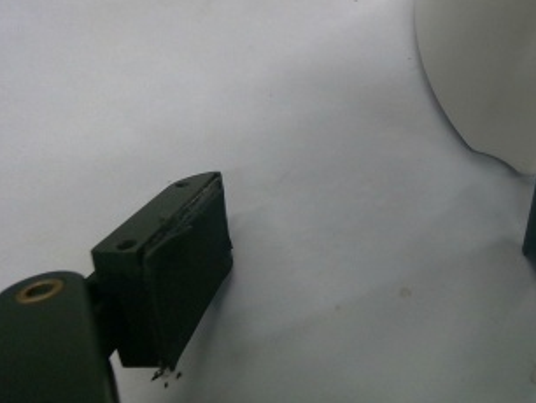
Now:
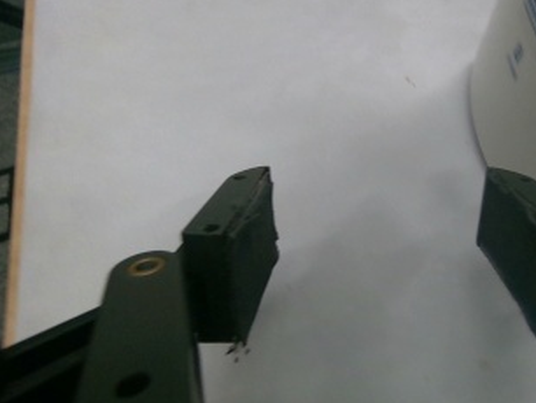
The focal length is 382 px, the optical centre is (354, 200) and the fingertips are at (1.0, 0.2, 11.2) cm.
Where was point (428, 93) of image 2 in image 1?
[371, 8]
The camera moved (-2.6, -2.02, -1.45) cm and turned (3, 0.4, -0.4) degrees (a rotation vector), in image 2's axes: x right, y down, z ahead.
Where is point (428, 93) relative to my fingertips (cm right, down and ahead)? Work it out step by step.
Same point in image 1: (371, 8)
Lens distortion: small
Corrected for the turn = (371, 8) rotated by (-3, -0.4, 0.4) degrees = (369, 33)
Parallax in y = 33 − 93 = -60 px
Pixels from centre = 33 − 200 = -167 px
Depth = (focal length × move down − pixels from centre × move ahead) / parallax = (382 × (-2.02) − (-167) × (-1.45)) / (-60) = (-771.64 − 242.15) / (-60) = -1013.79 / (-60) = 16.9 cm
Right of the camera = (x − centre x) × depth / focal length = (428 − 354) × 16.9 / 382 = 3.3 cm
Down from the camera = (y − centre y) × depth / focal length = (93 − 200) × 16.9 / 382 = -4.7 cm
Offset = (right, down, depth) − fingertips = (3.3, -4.7, 16.9) − (1.0, 0.2, 11.2) = (2.3, -4.9, 5.7) cm
Between the fingers? no
